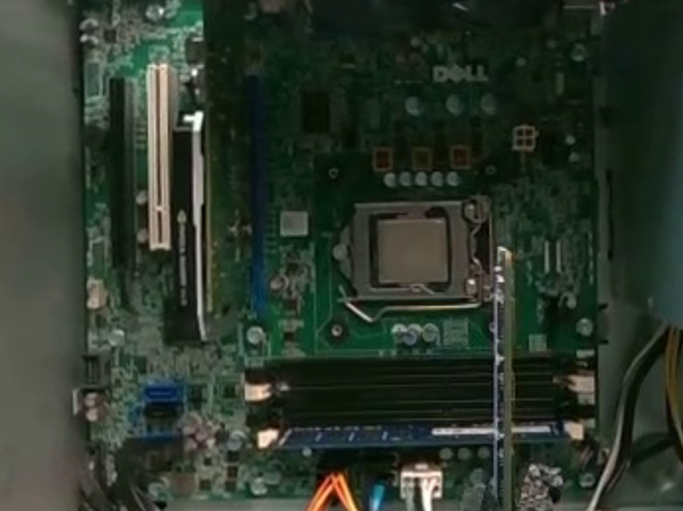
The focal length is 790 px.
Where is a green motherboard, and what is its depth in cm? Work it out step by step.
Position in the image: (368, 168)
Edges: (88, 247), (597, 241)
Span in the image = √((597 - 88)² + (247 - 241)²) = 509 px
True span ≈ 24.3 cm
Distance from the camera = focal length × true span / span in the image = 790 × 24.3 / 509 = 37.7 cm
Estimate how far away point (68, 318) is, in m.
0.359
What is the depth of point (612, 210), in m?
0.379
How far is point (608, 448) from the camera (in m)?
0.375
